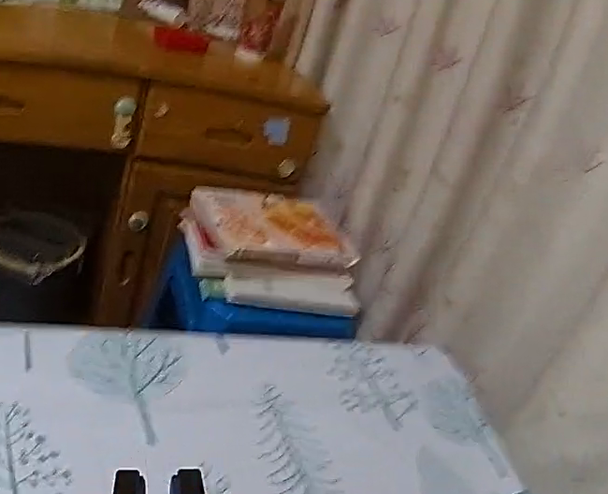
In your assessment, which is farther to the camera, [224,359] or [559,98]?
[559,98]

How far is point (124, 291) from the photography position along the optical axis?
1180 mm

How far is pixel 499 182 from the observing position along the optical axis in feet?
2.336

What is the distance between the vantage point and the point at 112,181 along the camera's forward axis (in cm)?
127.2

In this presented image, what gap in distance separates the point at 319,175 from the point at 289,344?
67.3cm

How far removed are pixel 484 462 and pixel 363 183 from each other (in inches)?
24.78

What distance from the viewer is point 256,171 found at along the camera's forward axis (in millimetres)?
1120

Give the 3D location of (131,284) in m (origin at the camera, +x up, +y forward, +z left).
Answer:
(-0.078, 1.173, 0.362)

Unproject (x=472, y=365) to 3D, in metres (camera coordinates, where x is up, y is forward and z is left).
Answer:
(-0.150, 0.756, -0.236)

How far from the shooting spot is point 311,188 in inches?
46.51

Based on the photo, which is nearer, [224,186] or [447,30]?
[447,30]

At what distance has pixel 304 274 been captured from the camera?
0.944m

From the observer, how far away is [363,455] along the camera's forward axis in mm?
453

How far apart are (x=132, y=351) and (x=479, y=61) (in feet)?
2.047

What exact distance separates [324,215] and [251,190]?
173 mm

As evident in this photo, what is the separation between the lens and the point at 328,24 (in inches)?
45.40

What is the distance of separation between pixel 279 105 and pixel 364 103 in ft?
0.523

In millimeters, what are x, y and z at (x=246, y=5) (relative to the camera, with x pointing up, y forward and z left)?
(515, 1150, 94)

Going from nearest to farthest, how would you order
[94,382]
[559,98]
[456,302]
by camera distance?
[94,382] → [559,98] → [456,302]

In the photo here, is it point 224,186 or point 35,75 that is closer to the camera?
point 35,75

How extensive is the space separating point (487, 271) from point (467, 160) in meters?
0.174

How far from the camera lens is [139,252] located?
1.135m

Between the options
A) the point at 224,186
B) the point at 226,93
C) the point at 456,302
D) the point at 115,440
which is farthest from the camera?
the point at 224,186
